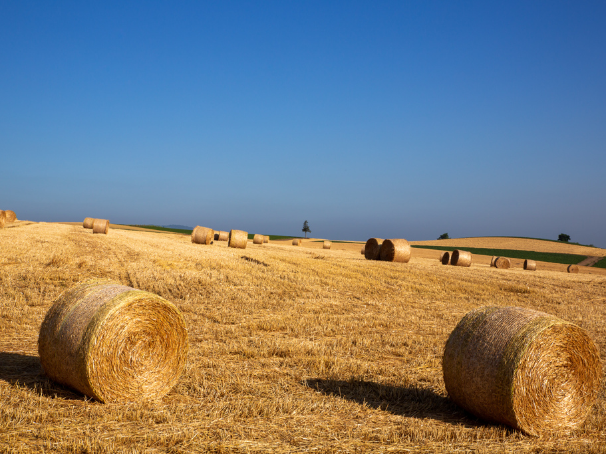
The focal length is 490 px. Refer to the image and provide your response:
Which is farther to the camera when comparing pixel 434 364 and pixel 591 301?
pixel 591 301

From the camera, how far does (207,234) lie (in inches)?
1160

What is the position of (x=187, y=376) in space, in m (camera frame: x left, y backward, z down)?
(1.49, -6.31, 1.94)

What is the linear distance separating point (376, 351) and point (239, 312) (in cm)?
385

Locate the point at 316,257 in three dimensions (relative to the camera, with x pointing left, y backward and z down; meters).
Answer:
(-0.65, -23.66, 1.49)

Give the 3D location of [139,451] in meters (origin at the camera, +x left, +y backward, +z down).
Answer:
(1.33, -3.96, 1.83)

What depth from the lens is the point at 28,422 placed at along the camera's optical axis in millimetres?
4459

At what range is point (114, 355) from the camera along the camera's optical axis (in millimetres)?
5490

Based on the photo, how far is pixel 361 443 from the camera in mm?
4308

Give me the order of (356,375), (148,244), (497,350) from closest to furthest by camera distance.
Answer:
(497,350)
(356,375)
(148,244)

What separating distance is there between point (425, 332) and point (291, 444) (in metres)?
5.93

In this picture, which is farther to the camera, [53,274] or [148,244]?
[148,244]

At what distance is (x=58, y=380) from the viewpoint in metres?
5.65

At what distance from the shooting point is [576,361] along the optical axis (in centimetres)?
522

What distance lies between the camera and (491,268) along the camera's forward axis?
1065 inches

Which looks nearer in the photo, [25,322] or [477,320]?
[477,320]

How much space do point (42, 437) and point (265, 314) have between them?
6653mm

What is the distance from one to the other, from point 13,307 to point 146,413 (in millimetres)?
6358

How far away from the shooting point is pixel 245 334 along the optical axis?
8944mm

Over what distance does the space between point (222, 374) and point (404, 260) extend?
62.9ft

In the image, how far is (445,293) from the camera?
1439cm

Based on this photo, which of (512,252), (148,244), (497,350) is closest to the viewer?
(497,350)

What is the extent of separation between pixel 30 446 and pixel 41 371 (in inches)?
98.0
